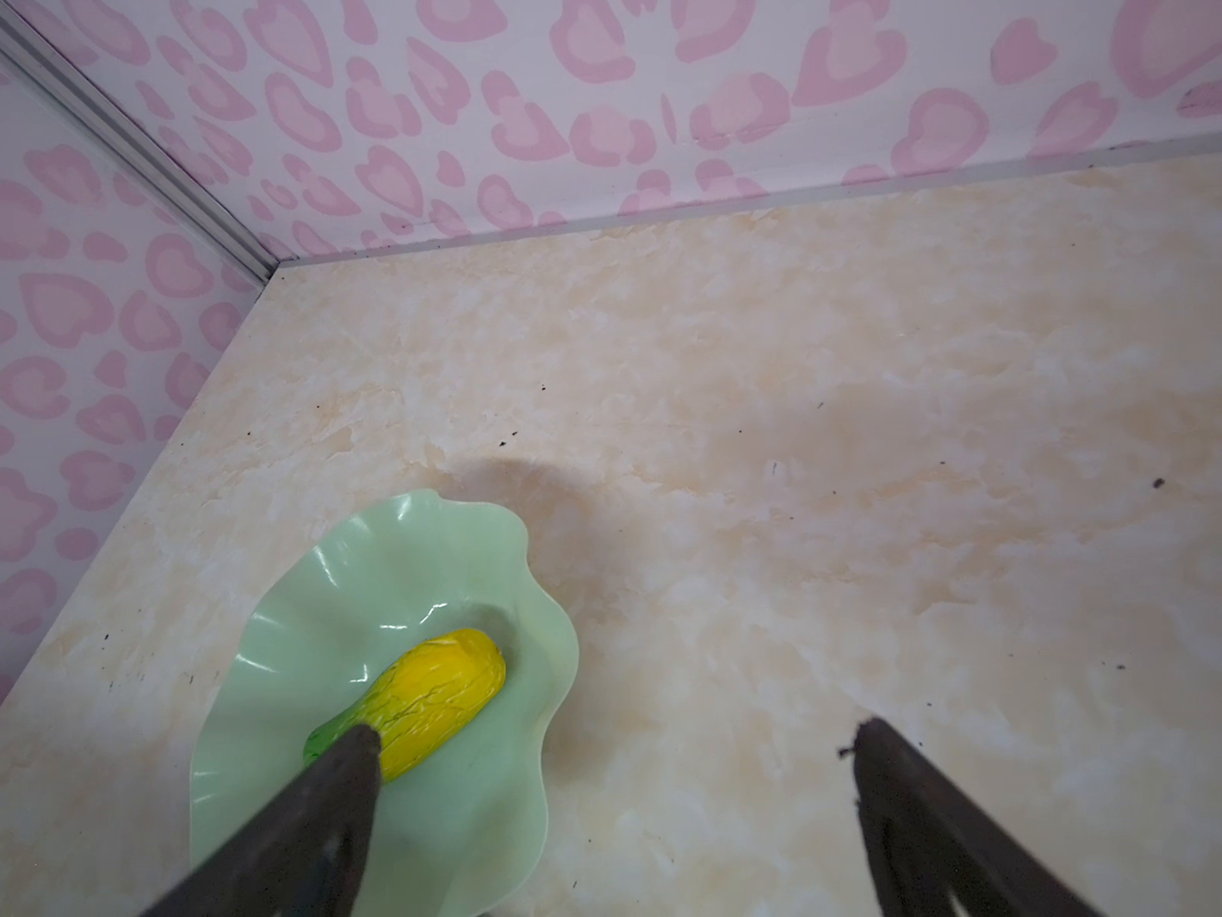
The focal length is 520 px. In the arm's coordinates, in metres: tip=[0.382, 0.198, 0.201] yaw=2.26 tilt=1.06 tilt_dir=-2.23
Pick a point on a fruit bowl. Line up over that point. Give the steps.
Fruit bowl: pixel (417, 570)
Spot straight below the gripper: (753, 775)
Offset right in the picture: about -0.190 m
Offset up in the picture: about 0.107 m
Picture right, in the arm's axes = (cos(yaw), sin(yaw)) = (cos(2.26), sin(2.26)) = (-0.636, 0.772)
Picture up, in the arm's axes = (-sin(yaw), cos(yaw)) = (-0.772, -0.636)
Move = offset right * picture right + offset up * picture up = -0.190 * (-0.636, 0.772) + 0.107 * (-0.772, -0.636) = (0.038, -0.215) m
Target = tip + move = (0.382, 0.198) + (0.038, -0.215) = (0.420, -0.017) m
Distance to move = sqrt(0.038^2 + (-0.215)^2) = 0.218 m
Lined up to begin with (within 0.02 m)? 0.218 >= 0.02, so no
